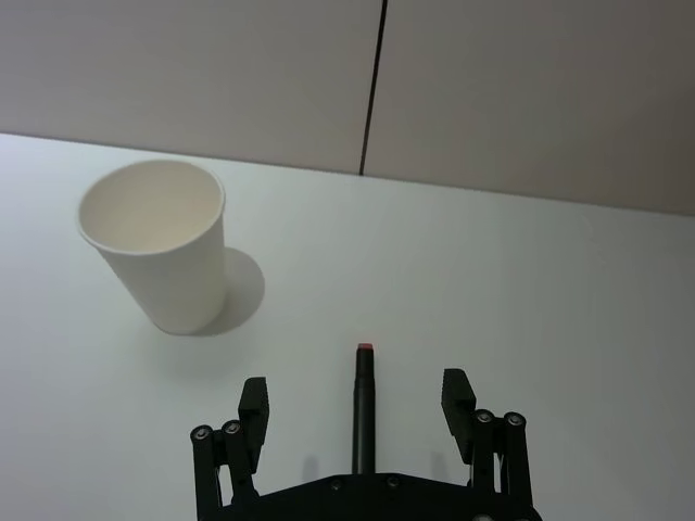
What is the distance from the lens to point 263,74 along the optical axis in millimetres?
397

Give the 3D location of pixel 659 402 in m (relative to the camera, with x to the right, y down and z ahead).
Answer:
(0.258, 0.116, 0.348)

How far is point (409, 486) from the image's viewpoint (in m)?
0.11

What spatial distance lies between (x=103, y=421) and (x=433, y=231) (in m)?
0.33

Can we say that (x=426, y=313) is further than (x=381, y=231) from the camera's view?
No

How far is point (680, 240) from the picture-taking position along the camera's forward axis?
0.47 m

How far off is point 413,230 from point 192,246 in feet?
0.80

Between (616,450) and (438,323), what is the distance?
161mm

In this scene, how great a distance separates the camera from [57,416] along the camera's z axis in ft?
0.97

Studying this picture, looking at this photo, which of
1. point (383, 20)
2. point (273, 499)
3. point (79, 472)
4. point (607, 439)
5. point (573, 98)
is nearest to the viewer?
point (273, 499)

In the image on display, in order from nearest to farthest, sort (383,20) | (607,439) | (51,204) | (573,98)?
(607,439) < (383,20) < (573,98) < (51,204)

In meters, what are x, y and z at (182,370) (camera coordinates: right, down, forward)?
(-0.122, 0.083, 0.321)

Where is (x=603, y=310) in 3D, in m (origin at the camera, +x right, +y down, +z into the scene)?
(0.242, 0.047, 0.398)

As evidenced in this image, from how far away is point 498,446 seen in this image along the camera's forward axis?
0.14 m

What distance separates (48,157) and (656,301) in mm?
640

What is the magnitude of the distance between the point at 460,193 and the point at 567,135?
0.12 m

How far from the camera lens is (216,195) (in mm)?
288

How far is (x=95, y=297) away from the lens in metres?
0.35

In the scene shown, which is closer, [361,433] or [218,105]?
[361,433]

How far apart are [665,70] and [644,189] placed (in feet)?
0.47

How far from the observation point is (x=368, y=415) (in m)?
0.30

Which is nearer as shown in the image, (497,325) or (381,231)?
(497,325)

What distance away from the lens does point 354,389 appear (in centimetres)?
31.5
